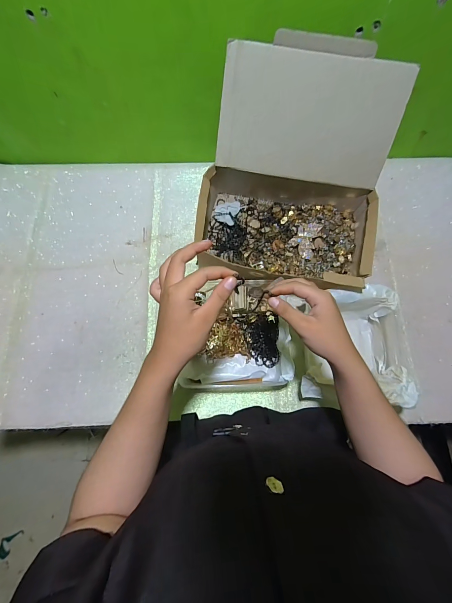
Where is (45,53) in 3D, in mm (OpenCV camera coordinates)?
(-299, -411, 466)

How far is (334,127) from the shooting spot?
509 millimetres

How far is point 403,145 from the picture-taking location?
0.651 m

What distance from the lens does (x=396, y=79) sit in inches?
17.55

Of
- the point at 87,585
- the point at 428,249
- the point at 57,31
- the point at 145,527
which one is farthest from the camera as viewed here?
the point at 428,249

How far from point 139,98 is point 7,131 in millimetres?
331

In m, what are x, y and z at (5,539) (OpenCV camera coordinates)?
(-0.824, 0.886, 1.049)

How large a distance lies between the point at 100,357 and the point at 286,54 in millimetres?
624

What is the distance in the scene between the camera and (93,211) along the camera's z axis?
2.148 ft

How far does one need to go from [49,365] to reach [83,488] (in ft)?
1.097

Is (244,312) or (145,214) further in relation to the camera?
(145,214)

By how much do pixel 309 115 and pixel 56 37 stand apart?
1.413 feet

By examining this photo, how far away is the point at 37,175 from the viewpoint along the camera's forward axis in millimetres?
668

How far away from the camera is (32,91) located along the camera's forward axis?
20.75 inches

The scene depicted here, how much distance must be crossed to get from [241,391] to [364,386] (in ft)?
0.850

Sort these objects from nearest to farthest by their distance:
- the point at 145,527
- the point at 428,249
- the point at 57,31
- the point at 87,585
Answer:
1. the point at 87,585
2. the point at 145,527
3. the point at 57,31
4. the point at 428,249

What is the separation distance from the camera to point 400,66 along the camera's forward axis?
0.436m

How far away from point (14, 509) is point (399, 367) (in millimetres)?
1468

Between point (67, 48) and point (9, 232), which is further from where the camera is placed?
point (9, 232)

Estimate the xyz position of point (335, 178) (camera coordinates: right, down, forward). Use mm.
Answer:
(216, -242, 552)

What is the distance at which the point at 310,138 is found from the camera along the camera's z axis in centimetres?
52.4

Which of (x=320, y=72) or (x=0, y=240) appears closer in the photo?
(x=320, y=72)

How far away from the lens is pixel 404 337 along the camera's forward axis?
570 mm
